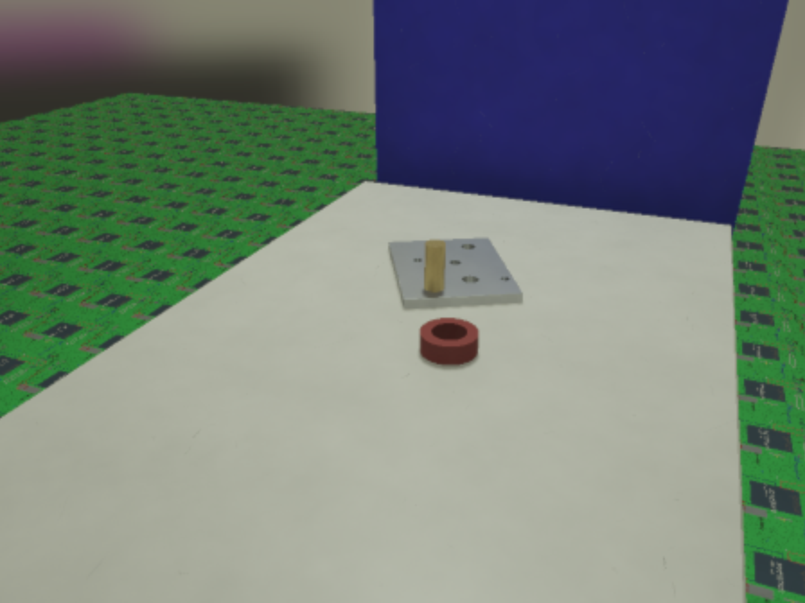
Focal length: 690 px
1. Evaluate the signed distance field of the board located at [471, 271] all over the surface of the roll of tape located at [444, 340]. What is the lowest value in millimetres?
58 millimeters
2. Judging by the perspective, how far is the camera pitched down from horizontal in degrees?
27 deg
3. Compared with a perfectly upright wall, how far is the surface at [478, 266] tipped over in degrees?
90 deg
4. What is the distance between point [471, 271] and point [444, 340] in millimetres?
167 millimeters
